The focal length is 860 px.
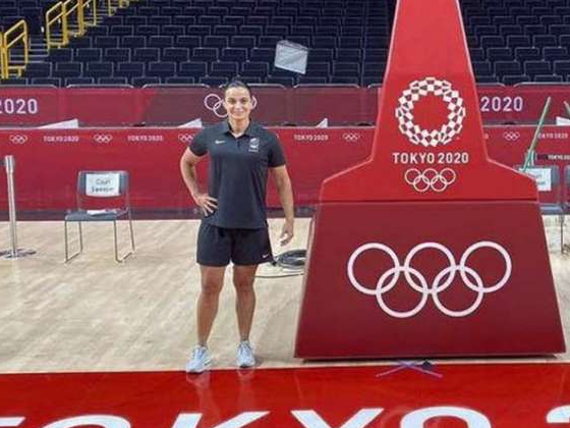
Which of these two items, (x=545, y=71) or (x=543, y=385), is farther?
(x=545, y=71)

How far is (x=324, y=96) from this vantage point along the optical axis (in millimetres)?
14701

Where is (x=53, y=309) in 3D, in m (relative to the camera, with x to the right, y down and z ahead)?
(-1.99, 0.82, 7.49)

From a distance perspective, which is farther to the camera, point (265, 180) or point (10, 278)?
point (10, 278)

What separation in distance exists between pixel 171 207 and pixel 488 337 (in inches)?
281

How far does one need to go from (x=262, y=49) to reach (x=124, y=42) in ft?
10.4

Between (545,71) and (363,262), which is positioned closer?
(363,262)

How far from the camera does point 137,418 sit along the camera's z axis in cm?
503

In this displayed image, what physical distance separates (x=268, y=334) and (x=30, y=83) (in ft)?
41.0

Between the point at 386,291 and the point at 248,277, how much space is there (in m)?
0.93

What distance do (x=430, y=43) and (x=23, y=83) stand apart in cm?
1359

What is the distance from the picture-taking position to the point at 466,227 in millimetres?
5702

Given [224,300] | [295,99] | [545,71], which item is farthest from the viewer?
[545,71]

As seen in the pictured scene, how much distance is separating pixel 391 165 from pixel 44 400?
2.65 meters

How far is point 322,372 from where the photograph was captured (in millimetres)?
5691

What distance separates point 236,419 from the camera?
497 cm

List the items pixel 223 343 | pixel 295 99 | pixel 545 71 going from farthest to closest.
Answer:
pixel 545 71
pixel 295 99
pixel 223 343

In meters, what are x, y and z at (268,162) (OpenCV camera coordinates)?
(-0.11, -0.32, 5.43)

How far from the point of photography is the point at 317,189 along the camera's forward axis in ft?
40.0

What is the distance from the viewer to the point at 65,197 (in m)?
12.1

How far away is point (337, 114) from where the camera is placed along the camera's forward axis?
48.3ft

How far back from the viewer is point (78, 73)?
1777 centimetres

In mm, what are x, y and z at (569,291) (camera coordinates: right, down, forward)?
(2555, 700, 7635)
